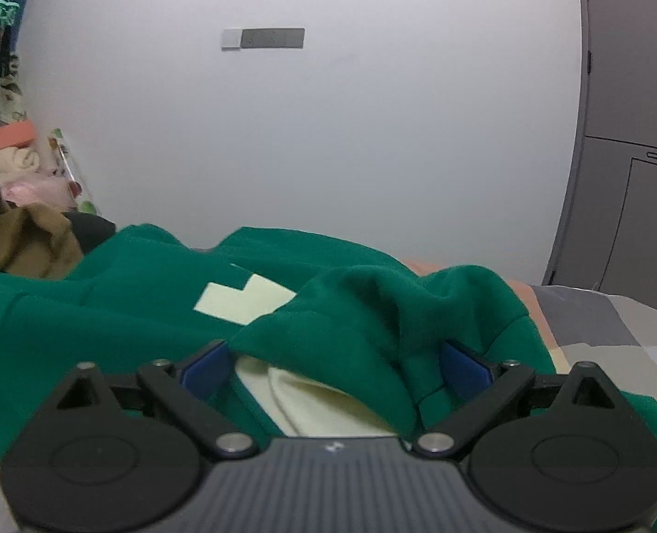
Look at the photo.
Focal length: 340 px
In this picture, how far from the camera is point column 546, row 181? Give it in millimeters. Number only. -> 1333
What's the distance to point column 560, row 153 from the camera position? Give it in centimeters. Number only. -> 127.7
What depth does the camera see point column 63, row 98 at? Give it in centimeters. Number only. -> 119.6
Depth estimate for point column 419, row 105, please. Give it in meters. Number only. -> 1.247
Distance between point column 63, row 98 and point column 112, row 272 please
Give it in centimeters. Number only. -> 179.5
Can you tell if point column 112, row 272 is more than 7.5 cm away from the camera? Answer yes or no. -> yes
